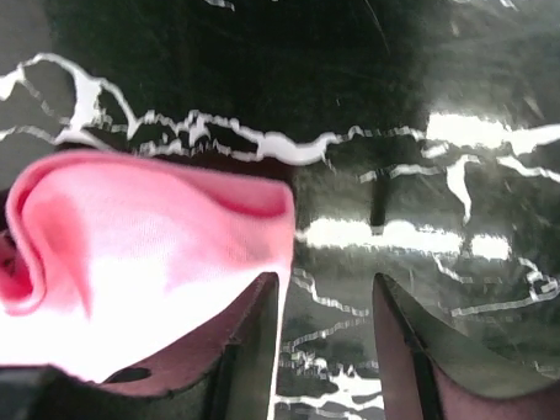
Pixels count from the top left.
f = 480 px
Q: how far is it the surface at (392, 270) to the surface at (394, 233)
(Unit: centimetres) Answer in a sentence.
A: A string stretched from the surface at (392, 270) to the surface at (394, 233) would measure 1.7 cm.
Q: does the surface at (127, 322) exceed 20 cm in distance from the camera
Return a boolean.
A: False
Q: distance from camera to the surface at (129, 335) in centimetres? Answer in a sentence.
A: The range from the camera to the surface at (129, 335) is 17.0 cm.
